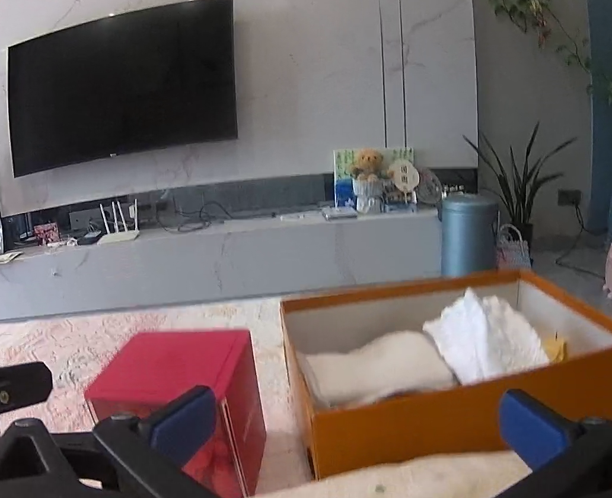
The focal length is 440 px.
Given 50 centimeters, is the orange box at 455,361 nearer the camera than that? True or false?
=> true
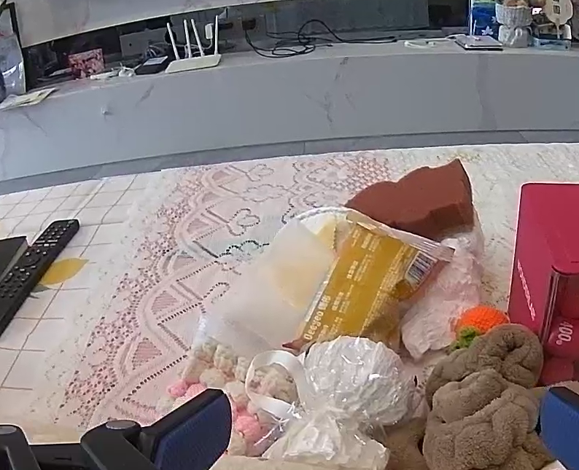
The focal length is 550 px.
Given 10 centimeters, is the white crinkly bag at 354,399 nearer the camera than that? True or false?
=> false
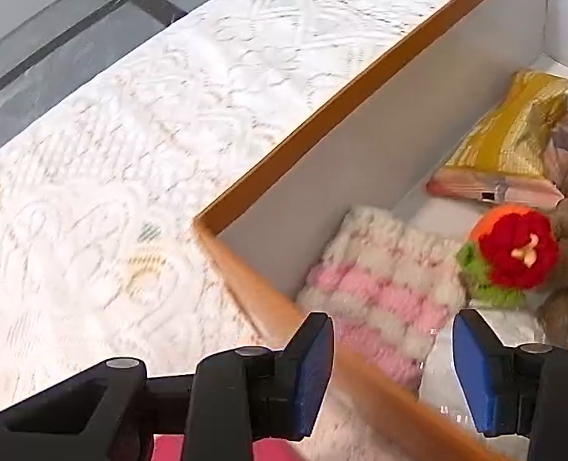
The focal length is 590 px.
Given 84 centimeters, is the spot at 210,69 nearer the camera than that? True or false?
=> true
